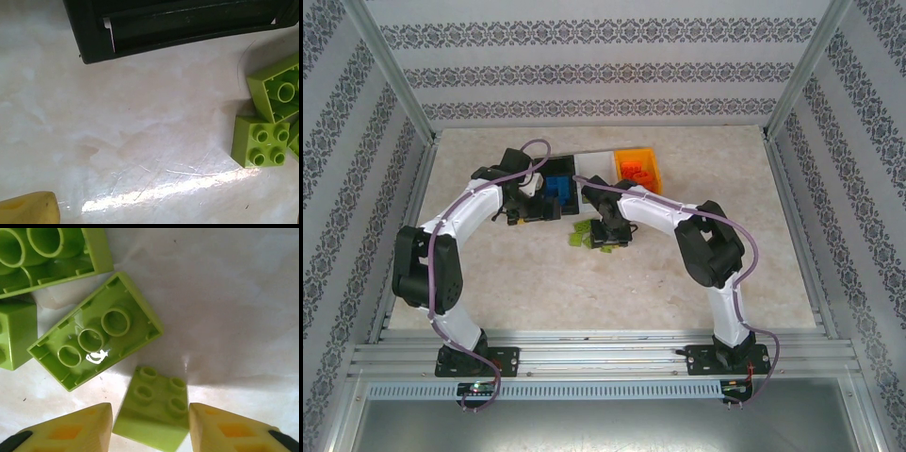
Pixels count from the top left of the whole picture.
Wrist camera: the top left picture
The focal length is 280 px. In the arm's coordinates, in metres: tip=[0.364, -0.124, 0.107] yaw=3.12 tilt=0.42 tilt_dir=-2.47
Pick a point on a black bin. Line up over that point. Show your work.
Black bin: at (196, 20)
Going straight down, the gripper lands at: (131, 133)
Error right in the picture ≈ 0.027 m
Error up in the picture ≈ 0.067 m
Picture right, in the arm's axes = (cos(yaw), sin(yaw)) = (cos(3.12), sin(3.12)) = (-1.000, 0.022)
Picture up, in the arm's axes = (-sin(yaw), cos(yaw)) = (-0.022, -1.000)
Move = error right × picture right + error up × picture up = 0.027 × (-1.000, 0.022) + 0.067 × (-0.022, -1.000) = (-0.028, -0.066) m
Target = tip + move = (0.364, -0.124) + (-0.028, -0.066) = (0.336, -0.190) m
Distance to move = √((-0.028)² + (-0.066)²) = 0.072 m
Lined up before the move (within 0.02 m)? 0.072 ≥ 0.02, so no
